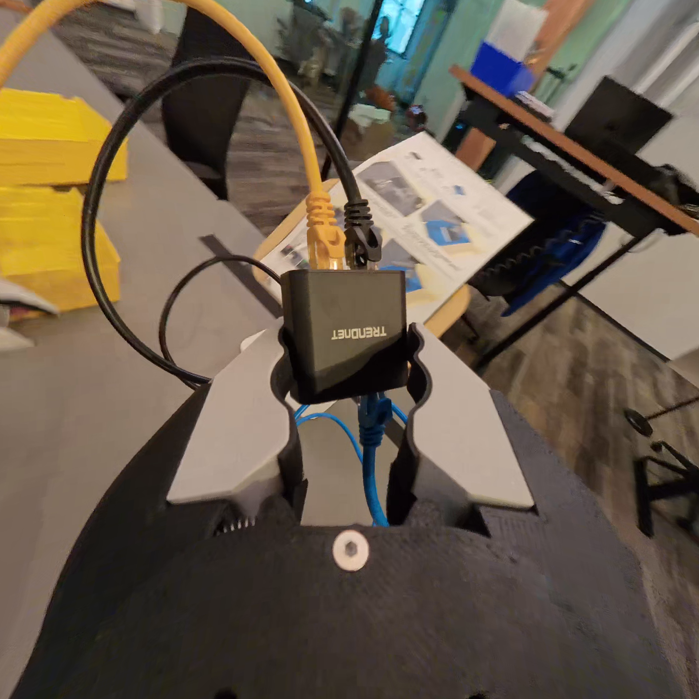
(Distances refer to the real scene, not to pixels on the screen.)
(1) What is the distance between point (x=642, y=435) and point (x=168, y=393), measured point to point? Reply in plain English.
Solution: As the crow flies, point (x=642, y=435) to point (x=168, y=393) is 3340 mm.
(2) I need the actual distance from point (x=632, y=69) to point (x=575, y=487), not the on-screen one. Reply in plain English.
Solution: Between point (x=632, y=69) and point (x=575, y=487), the distance is 4622 mm.
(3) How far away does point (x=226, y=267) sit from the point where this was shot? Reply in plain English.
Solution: The depth of point (x=226, y=267) is 737 mm.
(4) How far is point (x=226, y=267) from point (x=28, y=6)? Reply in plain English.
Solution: A string stretched from point (x=226, y=267) to point (x=28, y=6) would measure 1516 mm.
